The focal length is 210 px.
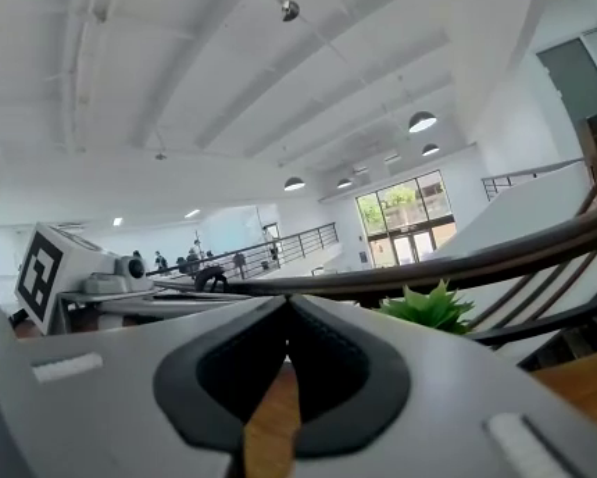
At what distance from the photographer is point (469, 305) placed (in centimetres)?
32.9

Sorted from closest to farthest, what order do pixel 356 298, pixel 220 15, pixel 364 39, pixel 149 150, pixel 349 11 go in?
pixel 356 298, pixel 220 15, pixel 349 11, pixel 364 39, pixel 149 150

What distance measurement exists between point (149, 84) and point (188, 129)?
5.466 feet

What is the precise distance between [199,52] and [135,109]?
179.4 cm

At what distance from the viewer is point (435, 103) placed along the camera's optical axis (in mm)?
4173

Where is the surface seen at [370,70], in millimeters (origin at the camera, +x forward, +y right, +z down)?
(3223, 1485, -3288)

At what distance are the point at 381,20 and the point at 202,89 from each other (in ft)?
10.520

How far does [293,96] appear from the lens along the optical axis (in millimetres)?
3687

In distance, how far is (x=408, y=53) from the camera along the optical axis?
2.754m

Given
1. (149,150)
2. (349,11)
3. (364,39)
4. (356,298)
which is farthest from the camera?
(149,150)

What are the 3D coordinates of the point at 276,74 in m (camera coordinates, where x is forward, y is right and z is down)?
(2.895, -0.363, -2.801)

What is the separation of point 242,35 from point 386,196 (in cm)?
587.1

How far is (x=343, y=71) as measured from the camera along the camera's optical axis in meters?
3.199

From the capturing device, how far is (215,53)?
2.168 metres

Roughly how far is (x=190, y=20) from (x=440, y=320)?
10.790 ft

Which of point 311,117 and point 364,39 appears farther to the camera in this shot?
point 311,117

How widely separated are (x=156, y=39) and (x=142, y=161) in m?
3.062

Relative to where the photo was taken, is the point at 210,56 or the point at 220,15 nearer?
the point at 220,15

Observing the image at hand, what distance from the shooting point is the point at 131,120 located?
9.295ft

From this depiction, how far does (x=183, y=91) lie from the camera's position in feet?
8.892

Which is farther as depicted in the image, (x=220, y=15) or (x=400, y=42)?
(x=400, y=42)

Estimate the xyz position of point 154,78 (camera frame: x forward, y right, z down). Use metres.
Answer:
(2.176, -2.200, -2.316)

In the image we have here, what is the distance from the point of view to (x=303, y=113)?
4369 millimetres
